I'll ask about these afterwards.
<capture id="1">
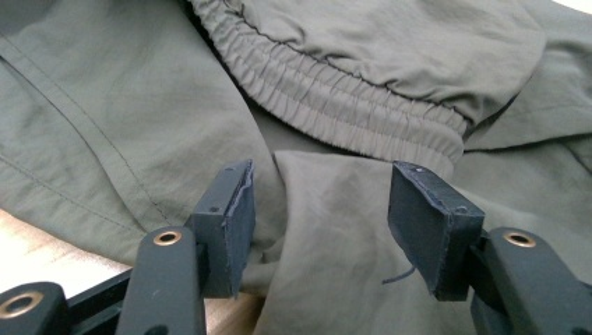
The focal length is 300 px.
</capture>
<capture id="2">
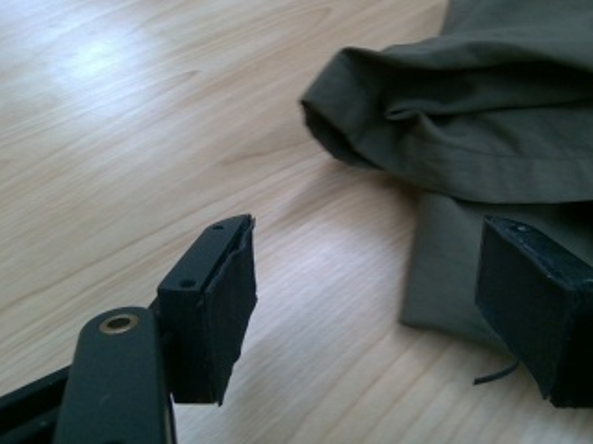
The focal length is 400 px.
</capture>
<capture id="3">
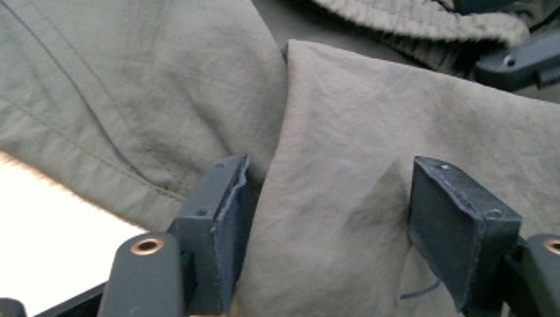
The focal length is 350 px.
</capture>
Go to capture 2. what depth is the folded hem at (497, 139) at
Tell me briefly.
Depth: 14.4 centimetres.
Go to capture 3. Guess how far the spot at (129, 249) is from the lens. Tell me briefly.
Around 6.6 centimetres.
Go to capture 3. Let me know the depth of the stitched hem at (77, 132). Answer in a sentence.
That's 12.0 centimetres.
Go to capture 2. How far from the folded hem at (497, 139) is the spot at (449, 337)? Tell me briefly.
About 7.6 centimetres apart.
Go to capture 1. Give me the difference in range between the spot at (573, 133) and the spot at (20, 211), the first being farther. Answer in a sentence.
Depth difference is 10.0 centimetres.
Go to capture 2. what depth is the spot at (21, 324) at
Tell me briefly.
Close to 14.1 centimetres.
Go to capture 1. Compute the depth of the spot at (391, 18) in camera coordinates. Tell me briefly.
Roughly 21.2 centimetres.
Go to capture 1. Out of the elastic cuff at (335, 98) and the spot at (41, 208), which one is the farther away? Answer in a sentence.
The elastic cuff at (335, 98), it's more distant.
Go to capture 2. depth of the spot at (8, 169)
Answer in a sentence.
The camera is 17.3 centimetres from the spot at (8, 169).
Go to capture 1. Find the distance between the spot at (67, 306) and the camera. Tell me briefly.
Roughly 5.8 centimetres.
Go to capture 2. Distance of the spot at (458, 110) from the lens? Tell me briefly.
Depth: 14.5 centimetres.
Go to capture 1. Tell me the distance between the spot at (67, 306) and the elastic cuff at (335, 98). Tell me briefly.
Roughly 15.5 centimetres in a straight line.
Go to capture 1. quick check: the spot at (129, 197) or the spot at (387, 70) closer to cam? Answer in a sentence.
It's the spot at (129, 197).
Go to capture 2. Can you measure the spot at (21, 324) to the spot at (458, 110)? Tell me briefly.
roughly 17.0 centimetres
